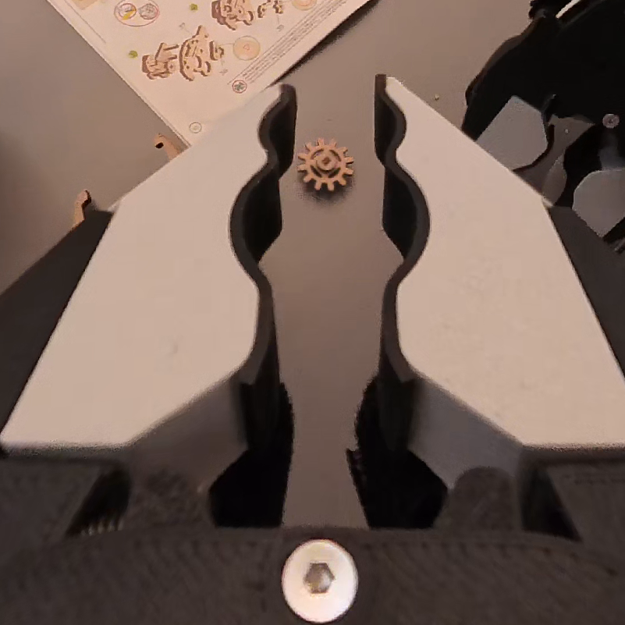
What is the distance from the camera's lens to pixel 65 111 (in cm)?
32.1

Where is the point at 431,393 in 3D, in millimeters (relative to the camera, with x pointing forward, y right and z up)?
(73, 13, -8)

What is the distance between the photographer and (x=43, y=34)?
32.4cm

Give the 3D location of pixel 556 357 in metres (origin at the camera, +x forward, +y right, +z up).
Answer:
(0.075, 0.028, -0.004)

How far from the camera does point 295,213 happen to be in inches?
12.67

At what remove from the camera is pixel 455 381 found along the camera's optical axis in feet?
0.24

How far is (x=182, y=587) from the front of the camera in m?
0.06

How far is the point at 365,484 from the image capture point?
1.020 ft

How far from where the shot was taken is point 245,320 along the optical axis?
81 millimetres

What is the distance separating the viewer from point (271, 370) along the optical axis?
0.08 m

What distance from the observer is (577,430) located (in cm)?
6.9
